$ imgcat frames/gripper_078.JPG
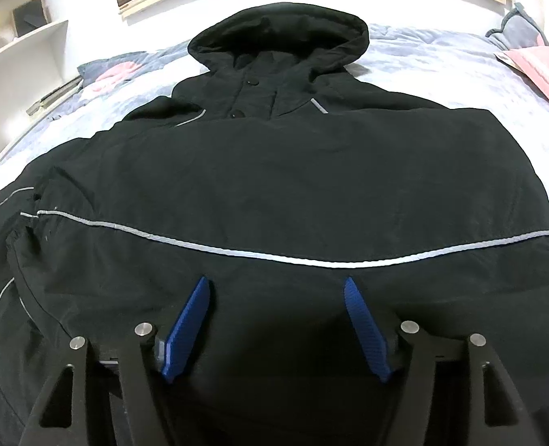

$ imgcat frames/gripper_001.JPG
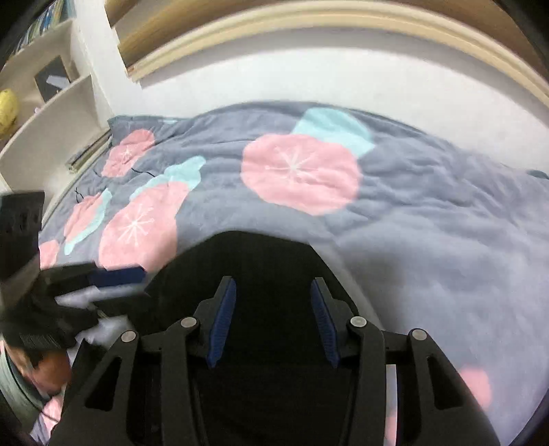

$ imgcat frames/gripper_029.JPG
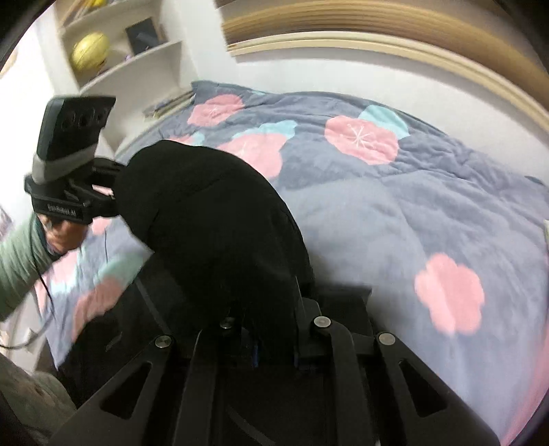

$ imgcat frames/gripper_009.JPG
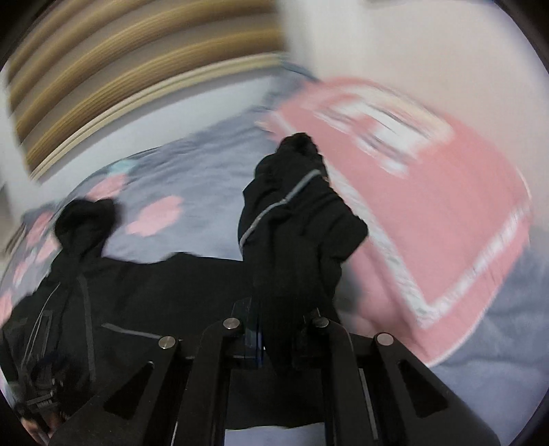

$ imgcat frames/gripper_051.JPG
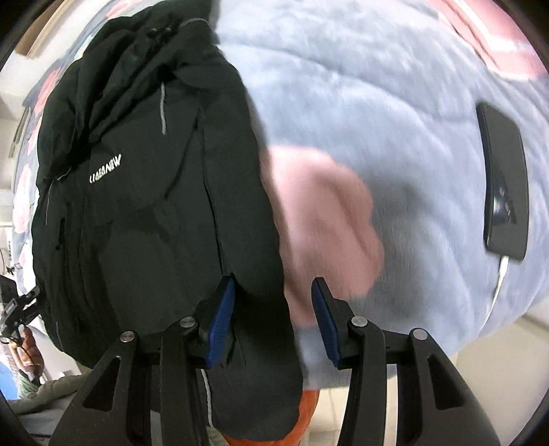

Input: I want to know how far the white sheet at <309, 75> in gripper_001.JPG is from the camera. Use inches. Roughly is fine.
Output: The distance between the lens and the white sheet at <309, 75> in gripper_001.JPG is 14 inches.
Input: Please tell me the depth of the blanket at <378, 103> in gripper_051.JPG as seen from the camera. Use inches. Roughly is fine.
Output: The camera sees the blanket at <378, 103> in gripper_051.JPG at a depth of 5 inches.
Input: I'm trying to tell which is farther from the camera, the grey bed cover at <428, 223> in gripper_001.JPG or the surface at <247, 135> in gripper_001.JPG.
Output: Of the grey bed cover at <428, 223> in gripper_001.JPG and the surface at <247, 135> in gripper_001.JPG, the more distant from the viewpoint is the surface at <247, 135> in gripper_001.JPG.
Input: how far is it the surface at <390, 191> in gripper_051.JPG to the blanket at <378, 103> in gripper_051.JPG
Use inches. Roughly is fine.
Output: The vector from the surface at <390, 191> in gripper_051.JPG to the blanket at <378, 103> in gripper_051.JPG has a length of 3 inches.
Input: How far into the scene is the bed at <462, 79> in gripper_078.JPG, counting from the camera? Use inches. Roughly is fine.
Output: The estimated depth of the bed at <462, 79> in gripper_078.JPG from the camera is 11 inches.
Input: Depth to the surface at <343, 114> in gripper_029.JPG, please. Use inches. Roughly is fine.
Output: Measured from the camera, the surface at <343, 114> in gripper_029.JPG is 20 inches away.
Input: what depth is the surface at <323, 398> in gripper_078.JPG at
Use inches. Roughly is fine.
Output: The estimated depth of the surface at <323, 398> in gripper_078.JPG from the camera is 3 inches.
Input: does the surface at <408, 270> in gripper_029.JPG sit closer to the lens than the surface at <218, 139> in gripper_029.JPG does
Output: yes
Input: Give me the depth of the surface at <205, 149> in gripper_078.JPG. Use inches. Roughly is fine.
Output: The distance between the lens and the surface at <205, 149> in gripper_078.JPG is 7 inches.
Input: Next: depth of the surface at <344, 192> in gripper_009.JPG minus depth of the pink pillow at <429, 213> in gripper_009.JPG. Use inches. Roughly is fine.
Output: The distance from the camera to the surface at <344, 192> in gripper_009.JPG minus the distance to the pink pillow at <429, 213> in gripper_009.JPG comes out to 4 inches.
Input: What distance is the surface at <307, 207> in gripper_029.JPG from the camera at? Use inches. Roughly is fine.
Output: In camera coordinates, the surface at <307, 207> in gripper_029.JPG has a depth of 15 inches.
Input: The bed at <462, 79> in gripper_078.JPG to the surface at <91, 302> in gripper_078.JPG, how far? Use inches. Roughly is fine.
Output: The distance from the bed at <462, 79> in gripper_078.JPG to the surface at <91, 302> in gripper_078.JPG is 22 inches.
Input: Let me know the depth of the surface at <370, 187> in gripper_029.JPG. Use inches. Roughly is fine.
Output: The camera sees the surface at <370, 187> in gripper_029.JPG at a depth of 15 inches.
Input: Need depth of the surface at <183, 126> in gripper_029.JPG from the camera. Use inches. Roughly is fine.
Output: Seen from the camera, the surface at <183, 126> in gripper_029.JPG lies at a depth of 30 inches.
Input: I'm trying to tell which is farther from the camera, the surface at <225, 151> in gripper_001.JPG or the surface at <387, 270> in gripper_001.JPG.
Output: Of the surface at <225, 151> in gripper_001.JPG and the surface at <387, 270> in gripper_001.JPG, the one with the larger depth is the surface at <225, 151> in gripper_001.JPG.
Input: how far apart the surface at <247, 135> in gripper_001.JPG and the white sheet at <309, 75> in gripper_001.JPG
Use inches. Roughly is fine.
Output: The real-world distance between the surface at <247, 135> in gripper_001.JPG and the white sheet at <309, 75> in gripper_001.JPG is approximately 7 inches.
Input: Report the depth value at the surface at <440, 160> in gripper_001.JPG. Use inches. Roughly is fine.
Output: The surface at <440, 160> in gripper_001.JPG lies at roughly 10 inches from the camera.
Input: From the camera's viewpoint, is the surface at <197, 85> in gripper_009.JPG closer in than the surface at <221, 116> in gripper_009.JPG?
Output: yes
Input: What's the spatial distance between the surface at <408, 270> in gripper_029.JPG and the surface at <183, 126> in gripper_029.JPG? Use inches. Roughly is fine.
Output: Measured in 3D, the distance from the surface at <408, 270> in gripper_029.JPG to the surface at <183, 126> in gripper_029.JPG is 36 inches.
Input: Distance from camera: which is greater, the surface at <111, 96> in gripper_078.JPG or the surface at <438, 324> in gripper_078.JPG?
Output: Of the pair the surface at <111, 96> in gripper_078.JPG and the surface at <438, 324> in gripper_078.JPG, the one farther out is the surface at <111, 96> in gripper_078.JPG.
